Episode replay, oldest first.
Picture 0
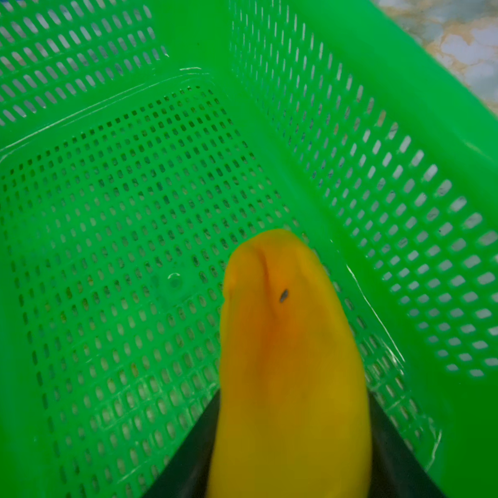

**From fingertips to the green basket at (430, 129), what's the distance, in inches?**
3.9 inches

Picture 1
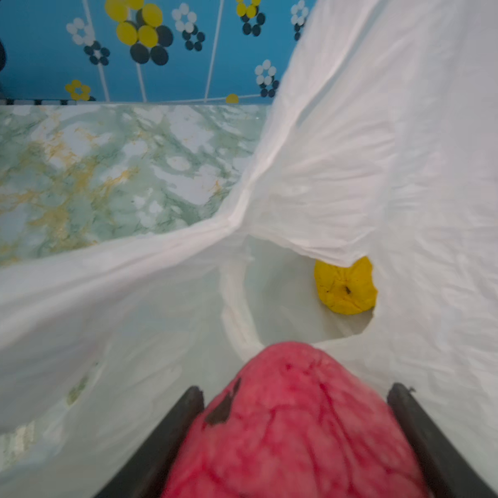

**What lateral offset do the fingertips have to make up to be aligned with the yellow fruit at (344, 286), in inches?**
right by 2.3 inches

